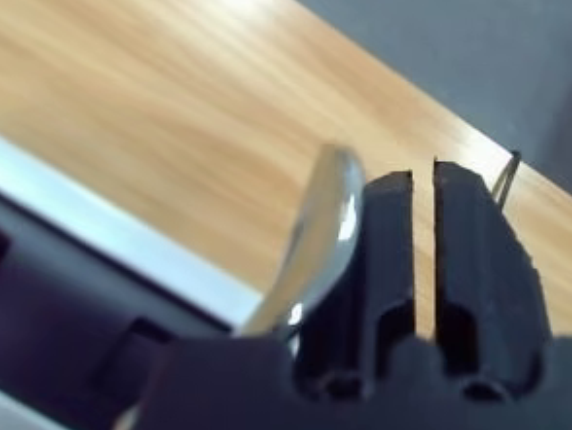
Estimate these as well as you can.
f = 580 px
line length the surface at [137, 394] to the surface at [220, 135]: 0.307 m.
est. distance the surface at [561, 28] to the surface at [199, 298]: 1.893 m.
camera range to the surface at [220, 135]: 0.481 m.
nearer item, the surface at [378, 90] vs the surface at [199, 298]: The surface at [199, 298].
